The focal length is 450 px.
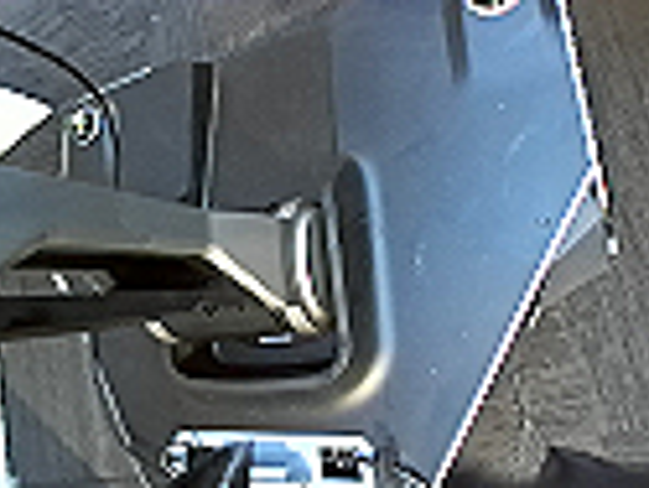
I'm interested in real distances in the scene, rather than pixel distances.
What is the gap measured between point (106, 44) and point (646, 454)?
1213 mm

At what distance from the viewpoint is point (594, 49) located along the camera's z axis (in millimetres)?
632

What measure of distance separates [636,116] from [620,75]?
62 millimetres

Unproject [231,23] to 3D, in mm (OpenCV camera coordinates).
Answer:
(-183, -432, 887)

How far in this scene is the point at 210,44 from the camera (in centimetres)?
90.0

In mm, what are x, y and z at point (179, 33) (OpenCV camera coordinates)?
(-297, -430, 926)

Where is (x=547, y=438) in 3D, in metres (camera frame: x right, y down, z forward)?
(0.311, 0.271, 0.629)

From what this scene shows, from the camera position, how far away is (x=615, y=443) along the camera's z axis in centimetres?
60.3

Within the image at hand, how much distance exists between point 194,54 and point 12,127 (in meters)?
0.414

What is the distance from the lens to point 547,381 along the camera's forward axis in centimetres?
62.9

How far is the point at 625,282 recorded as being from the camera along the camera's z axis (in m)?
0.604

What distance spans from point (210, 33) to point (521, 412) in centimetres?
87.0

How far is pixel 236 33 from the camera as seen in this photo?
88.0 cm

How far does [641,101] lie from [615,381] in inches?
14.87

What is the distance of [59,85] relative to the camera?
1.023 metres

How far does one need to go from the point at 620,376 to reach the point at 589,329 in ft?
0.230

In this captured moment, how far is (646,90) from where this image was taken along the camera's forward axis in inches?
24.09

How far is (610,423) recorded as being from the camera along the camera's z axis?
0.605 metres
